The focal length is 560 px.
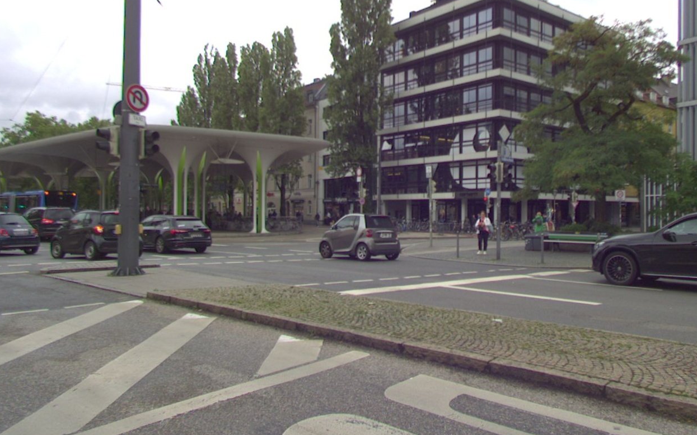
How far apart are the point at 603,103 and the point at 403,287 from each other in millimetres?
17404

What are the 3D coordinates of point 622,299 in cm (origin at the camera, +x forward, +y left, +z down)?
(931, -474, 139)

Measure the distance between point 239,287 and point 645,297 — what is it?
7.37m

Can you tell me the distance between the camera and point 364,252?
1817 cm

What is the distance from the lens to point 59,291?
10583 millimetres

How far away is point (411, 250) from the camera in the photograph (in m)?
18.2

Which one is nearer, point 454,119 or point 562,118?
point 562,118

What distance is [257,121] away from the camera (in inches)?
3104

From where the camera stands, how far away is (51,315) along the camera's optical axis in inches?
330

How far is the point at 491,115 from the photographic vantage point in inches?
1919

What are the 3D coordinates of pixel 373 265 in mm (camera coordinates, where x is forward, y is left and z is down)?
(17173, -782, 1422)

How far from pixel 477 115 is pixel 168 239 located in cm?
3577

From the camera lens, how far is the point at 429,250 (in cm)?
2552

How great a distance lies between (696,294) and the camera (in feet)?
32.5

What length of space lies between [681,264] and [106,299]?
10453mm

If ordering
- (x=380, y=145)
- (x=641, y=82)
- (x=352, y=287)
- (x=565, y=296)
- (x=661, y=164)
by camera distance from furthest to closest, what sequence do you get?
(x=380, y=145) → (x=661, y=164) → (x=641, y=82) → (x=352, y=287) → (x=565, y=296)

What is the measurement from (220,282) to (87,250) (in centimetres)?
852

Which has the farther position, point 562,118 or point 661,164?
point 562,118

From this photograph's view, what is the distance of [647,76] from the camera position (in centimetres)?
1953

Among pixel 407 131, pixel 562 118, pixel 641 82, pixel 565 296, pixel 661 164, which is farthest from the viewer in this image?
pixel 407 131

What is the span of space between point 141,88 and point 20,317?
20.3 ft

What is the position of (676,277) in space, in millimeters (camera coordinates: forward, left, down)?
(10472, -6446, 1161)

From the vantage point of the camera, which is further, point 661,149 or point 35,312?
point 661,149
